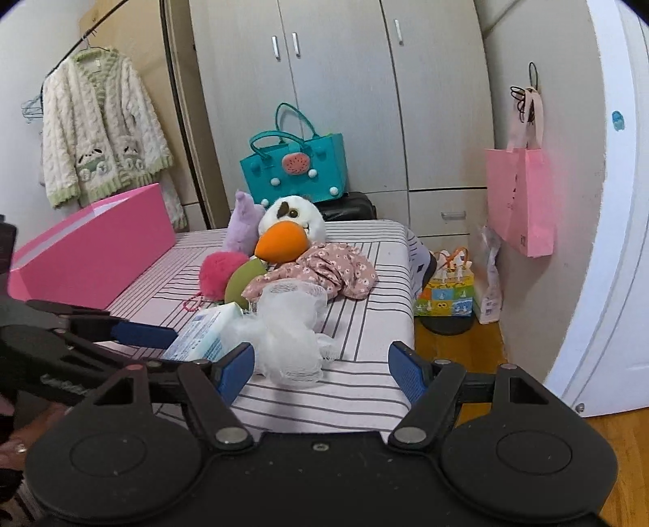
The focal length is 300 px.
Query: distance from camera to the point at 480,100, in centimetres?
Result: That's 81.8 centimetres.
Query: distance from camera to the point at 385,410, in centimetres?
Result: That's 16.5 centimetres.
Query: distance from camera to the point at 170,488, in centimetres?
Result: That's 3.8 centimetres.
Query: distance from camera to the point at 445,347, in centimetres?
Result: That's 105.5 centimetres.
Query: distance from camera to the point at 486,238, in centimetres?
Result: That's 96.7 centimetres.
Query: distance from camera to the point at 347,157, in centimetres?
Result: That's 101.6 centimetres.
